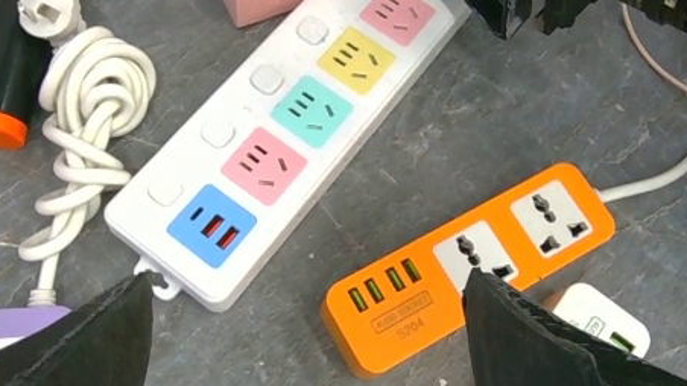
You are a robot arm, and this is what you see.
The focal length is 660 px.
- Moving the white plug at (50, 20) which way, left or right, would make it less off-centre in the picture?
(a) left
(b) right
- b
- A speaker who always confuses left and right asks for 'the right one' of the white plug at (50, 20) and the orange power strip at (391, 309) in this picture. Which do they actually want, the white plug at (50, 20) or the orange power strip at (391, 309)?
(a) the white plug
(b) the orange power strip
- a
